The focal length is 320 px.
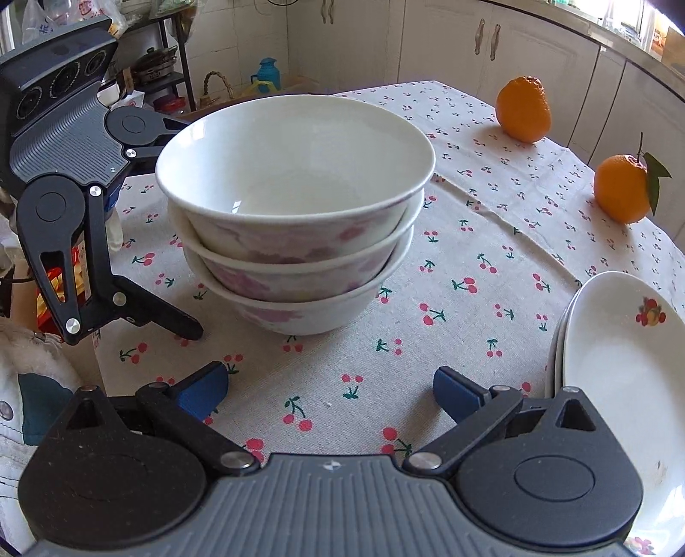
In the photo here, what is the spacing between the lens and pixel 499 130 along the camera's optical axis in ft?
1.150

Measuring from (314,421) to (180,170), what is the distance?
12.4 cm

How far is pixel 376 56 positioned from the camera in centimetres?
110.1

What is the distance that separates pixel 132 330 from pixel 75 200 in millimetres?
83

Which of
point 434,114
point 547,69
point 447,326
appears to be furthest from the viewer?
point 547,69

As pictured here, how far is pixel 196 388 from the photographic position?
0.107 metres

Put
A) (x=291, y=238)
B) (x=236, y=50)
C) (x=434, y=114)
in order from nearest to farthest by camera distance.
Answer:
(x=291, y=238), (x=434, y=114), (x=236, y=50)

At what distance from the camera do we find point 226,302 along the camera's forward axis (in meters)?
0.178

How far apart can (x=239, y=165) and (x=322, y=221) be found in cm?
9.0

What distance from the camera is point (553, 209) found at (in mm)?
250

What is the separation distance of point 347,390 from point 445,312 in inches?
2.90

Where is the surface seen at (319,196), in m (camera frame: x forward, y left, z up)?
(0.159, 0.006, 0.050)

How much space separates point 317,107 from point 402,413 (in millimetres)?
161

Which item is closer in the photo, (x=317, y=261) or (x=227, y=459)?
(x=227, y=459)

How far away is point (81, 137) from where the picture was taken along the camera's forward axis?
0.126 metres

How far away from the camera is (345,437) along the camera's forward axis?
0.135 m

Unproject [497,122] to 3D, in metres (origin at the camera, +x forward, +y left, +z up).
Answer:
(0.371, -0.242, 0.251)

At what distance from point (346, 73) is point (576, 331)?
5.248 ft

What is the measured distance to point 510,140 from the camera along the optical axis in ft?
1.102

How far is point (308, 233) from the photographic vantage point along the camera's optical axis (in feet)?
0.284

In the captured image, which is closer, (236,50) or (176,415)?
(176,415)

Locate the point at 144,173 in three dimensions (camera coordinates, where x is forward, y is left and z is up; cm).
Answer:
(17.0, 12.0, 7.8)

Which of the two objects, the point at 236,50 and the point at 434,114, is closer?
the point at 434,114
